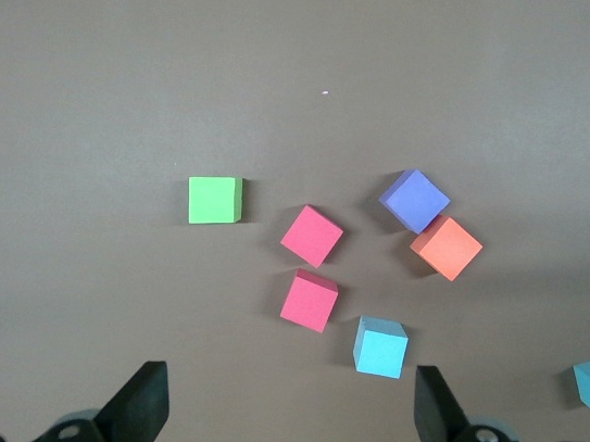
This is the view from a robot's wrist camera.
The orange block @ (443, 244): still ahead of the fingertips after they advance 22 centimetres in the direction they face?
[1] No
[2] Yes
Answer: [2] Yes
Fingertips to the light blue cube @ (381, 338), what's the distance?
[1] 29.0 centimetres
[2] 41.6 centimetres
[3] 20.3 centimetres
[4] 14.1 centimetres
Answer: [2] 41.6 centimetres
The orange block @ (443, 244) is the target. How far do I shift sideways and vertically to align?
[1] right by 17.4 centimetres / up by 0.7 centimetres
[2] left by 17.4 centimetres / up by 0.7 centimetres
Answer: [1] right by 17.4 centimetres / up by 0.7 centimetres
